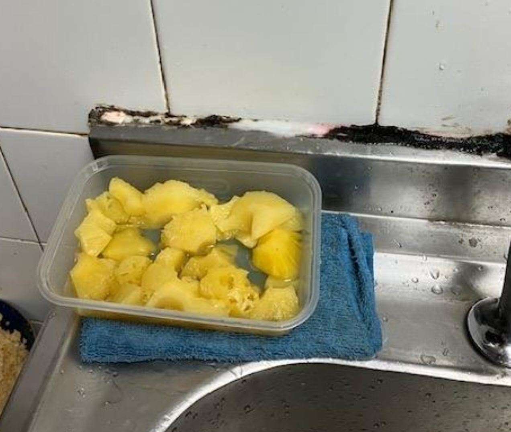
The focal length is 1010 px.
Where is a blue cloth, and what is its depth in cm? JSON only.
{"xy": [308, 339], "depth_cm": 61.2}
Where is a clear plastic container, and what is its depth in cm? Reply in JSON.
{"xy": [207, 180], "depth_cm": 67.5}
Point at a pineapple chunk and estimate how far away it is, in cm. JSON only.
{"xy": [185, 301], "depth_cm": 60.3}
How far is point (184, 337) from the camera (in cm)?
60.8
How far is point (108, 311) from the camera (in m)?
0.603
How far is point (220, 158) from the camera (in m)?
0.667
